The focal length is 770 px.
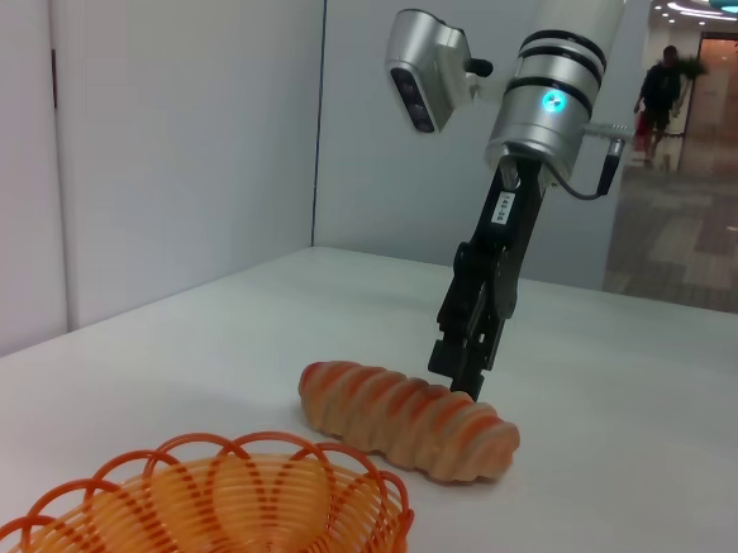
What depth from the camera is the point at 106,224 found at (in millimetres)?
602

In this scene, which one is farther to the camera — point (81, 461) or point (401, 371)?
point (401, 371)

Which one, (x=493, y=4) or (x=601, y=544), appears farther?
(x=493, y=4)

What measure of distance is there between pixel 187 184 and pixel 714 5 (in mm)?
2796

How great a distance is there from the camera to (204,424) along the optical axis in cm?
45.6

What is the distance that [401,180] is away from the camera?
84.9 cm

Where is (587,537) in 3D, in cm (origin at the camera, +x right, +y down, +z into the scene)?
(10.4, 12.4, 36.9)

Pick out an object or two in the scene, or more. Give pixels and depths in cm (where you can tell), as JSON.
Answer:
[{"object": "corridor", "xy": [699, 142], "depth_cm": 302.6}, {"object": "person", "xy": [660, 94]}]

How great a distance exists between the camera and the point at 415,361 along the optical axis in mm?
575

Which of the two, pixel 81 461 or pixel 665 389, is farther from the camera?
pixel 665 389

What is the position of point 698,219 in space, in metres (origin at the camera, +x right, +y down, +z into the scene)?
(1.227, -0.212, 2.917)

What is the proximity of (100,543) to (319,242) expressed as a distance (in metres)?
0.62

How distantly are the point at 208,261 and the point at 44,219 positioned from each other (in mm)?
197

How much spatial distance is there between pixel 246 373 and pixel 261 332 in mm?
87

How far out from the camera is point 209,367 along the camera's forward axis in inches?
21.21

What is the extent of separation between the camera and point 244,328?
0.62m

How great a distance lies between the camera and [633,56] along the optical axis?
2.445 ft

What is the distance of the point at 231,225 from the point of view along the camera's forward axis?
747 millimetres
